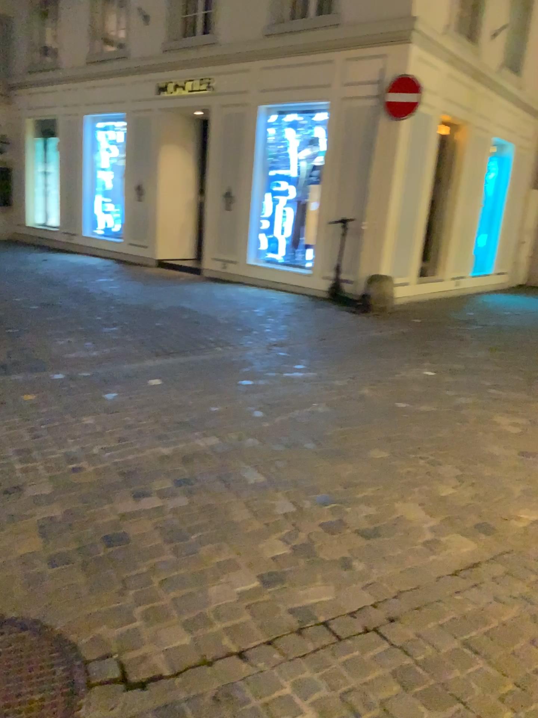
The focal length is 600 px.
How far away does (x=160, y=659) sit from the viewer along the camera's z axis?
180 cm

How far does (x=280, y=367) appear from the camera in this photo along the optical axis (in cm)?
496

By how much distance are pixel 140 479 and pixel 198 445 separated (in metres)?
0.52

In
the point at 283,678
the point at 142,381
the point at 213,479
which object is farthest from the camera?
the point at 142,381

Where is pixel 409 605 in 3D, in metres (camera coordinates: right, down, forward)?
(0.50, 0.90, 2.11)

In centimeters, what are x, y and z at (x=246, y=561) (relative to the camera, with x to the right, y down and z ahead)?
(-8, 81, 230)

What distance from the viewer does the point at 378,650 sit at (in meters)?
1.88

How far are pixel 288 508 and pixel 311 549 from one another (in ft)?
1.10

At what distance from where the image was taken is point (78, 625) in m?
1.91

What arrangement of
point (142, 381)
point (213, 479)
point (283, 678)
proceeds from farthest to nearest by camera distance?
point (142, 381), point (213, 479), point (283, 678)

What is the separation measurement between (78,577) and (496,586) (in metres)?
1.55

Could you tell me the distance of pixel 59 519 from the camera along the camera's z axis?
2.46 m

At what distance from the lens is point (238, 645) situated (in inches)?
74.2

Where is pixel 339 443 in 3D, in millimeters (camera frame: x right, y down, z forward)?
(418, 540, 3496)

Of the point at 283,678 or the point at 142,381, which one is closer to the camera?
the point at 283,678

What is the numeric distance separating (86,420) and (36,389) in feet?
2.33

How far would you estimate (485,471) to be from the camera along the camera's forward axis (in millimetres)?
3281

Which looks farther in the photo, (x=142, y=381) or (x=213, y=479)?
(x=142, y=381)

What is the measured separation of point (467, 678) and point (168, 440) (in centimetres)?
200

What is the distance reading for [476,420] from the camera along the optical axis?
159 inches

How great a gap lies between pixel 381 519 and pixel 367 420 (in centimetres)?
125

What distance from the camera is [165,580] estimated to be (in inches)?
84.4
